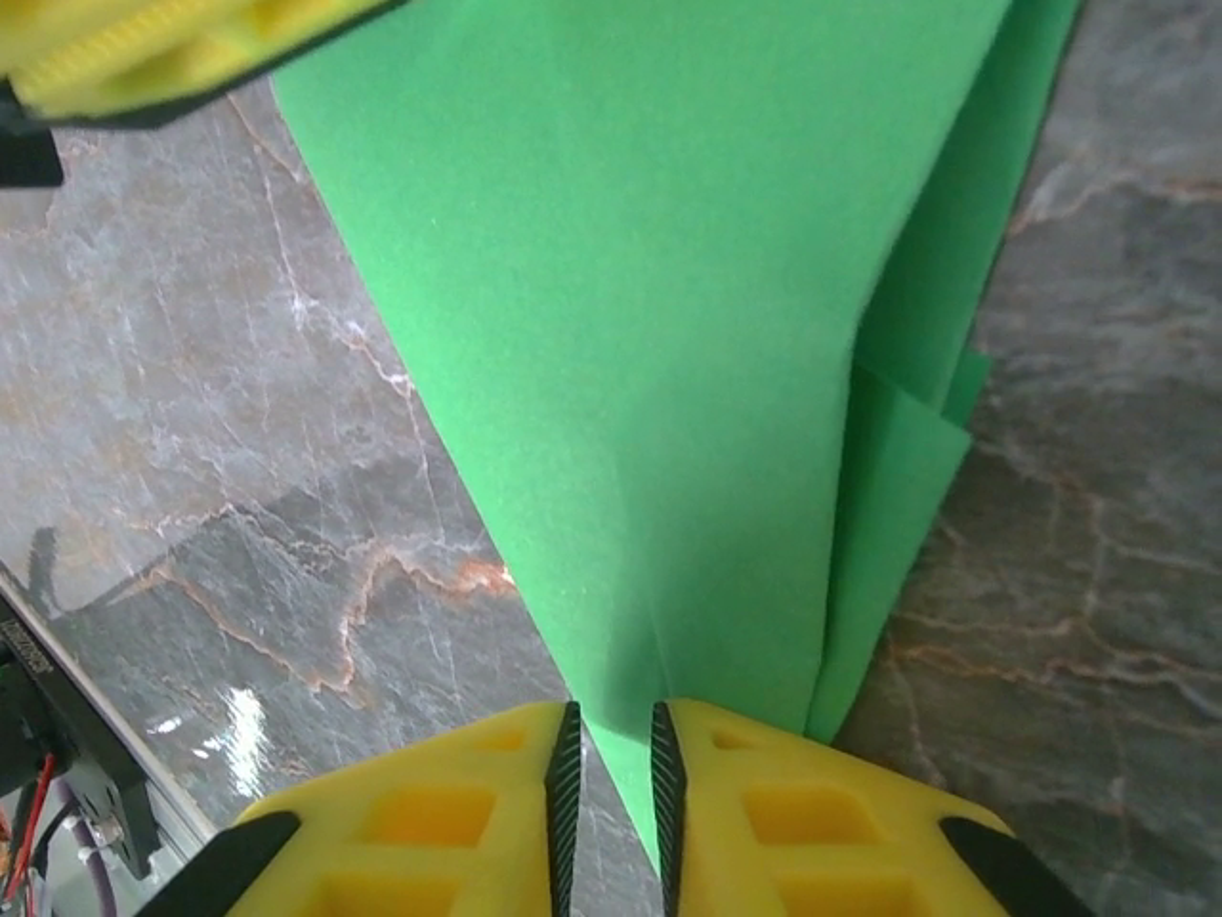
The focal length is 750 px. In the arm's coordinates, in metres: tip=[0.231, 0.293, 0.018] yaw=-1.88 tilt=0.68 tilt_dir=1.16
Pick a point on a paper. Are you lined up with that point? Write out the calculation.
Paper: at (650, 344)
Going straight down, the gripper lands at: (636, 719)
Gap right in the image ≈ 0.001 m
Gap up in the image ≈ 0.050 m
Image right, in the arm's axes = (cos(yaw), sin(yaw)) = (cos(-1.88), sin(-1.88)) = (-0.304, -0.953)
Image up, in the arm's axes = (-sin(yaw), cos(yaw)) = (0.953, -0.304)
Move = gap right × image right + gap up × image up = 0.001 × (-0.304, -0.953) + 0.050 × (0.953, -0.304) = (0.047, -0.016) m
Target = tip + move = (0.231, 0.293) + (0.047, -0.016) = (0.278, 0.277) m
Distance to move = √(0.047² + (-0.016)²) = 0.050 m
Lined up (within 0.02 m)? 0.050 ≥ 0.02, so no
